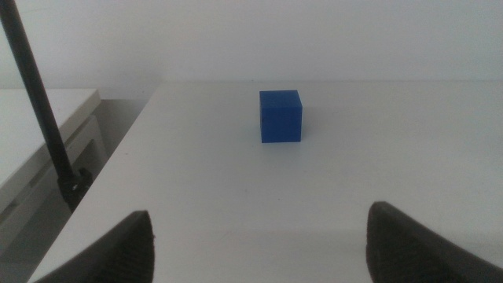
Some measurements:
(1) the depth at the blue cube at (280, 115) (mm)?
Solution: 431 mm
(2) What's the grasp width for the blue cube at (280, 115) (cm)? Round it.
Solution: 5 cm
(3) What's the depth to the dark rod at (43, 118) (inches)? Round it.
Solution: 17 in
